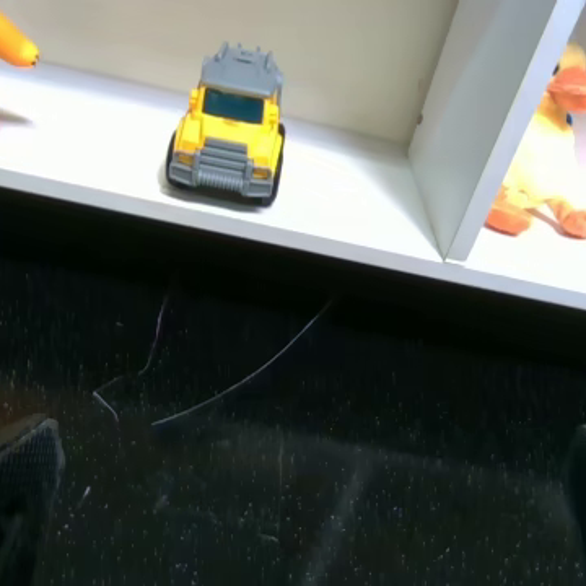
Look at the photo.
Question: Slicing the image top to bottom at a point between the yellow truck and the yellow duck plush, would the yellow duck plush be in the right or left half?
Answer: Right

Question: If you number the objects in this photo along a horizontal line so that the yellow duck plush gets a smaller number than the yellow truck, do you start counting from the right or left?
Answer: Right

